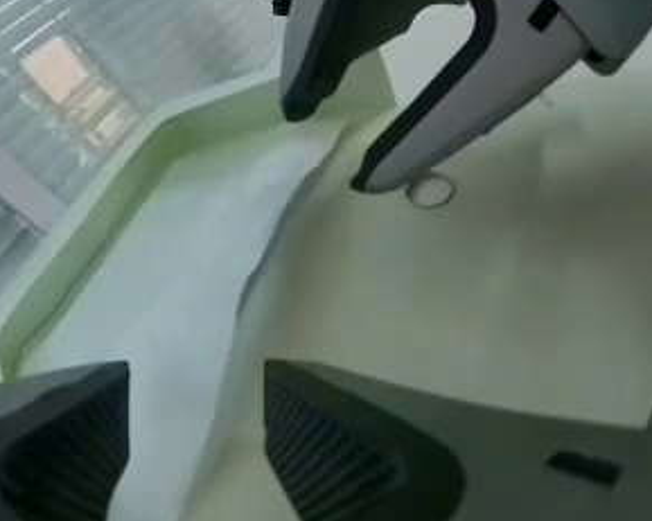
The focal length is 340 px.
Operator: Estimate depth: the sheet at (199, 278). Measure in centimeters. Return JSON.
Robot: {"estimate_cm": 19.6}
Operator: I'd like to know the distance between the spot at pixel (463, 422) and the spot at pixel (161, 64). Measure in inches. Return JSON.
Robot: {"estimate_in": 16.8}
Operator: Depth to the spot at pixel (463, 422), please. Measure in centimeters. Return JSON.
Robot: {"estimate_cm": 6.7}
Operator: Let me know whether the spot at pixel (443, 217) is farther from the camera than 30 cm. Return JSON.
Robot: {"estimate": false}
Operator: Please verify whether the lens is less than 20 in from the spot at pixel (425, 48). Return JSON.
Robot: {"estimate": true}
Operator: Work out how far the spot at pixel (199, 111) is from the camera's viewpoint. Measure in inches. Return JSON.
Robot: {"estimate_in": 9.8}
